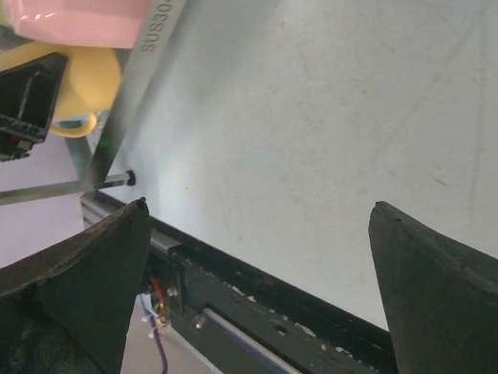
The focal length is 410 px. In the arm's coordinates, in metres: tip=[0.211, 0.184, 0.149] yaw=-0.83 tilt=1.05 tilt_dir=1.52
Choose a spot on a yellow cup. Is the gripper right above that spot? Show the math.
Yellow cup: at (92, 76)
Where the gripper would land: (449, 156)
Offset right in the image ~ -0.296 m
Offset up in the image ~ 0.042 m
Image right, in the arm's axes = (cos(yaw), sin(yaw)) = (cos(-0.83), sin(-0.83)) = (0.675, -0.738)
Image up, in the arm's axes = (-sin(yaw), cos(yaw)) = (0.738, 0.675)
Move = offset right * image right + offset up * image up = -0.296 * (0.675, -0.738) + 0.042 * (0.738, 0.675) = (-0.169, 0.247) m
Goal = tip + move = (0.211, 0.184) + (-0.169, 0.247) = (0.042, 0.431) m
Length of the move = sqrt((-0.169)**2 + 0.247**2) = 0.299 m
Lined up (within 0.02 m)? 0.299 >= 0.02, so no
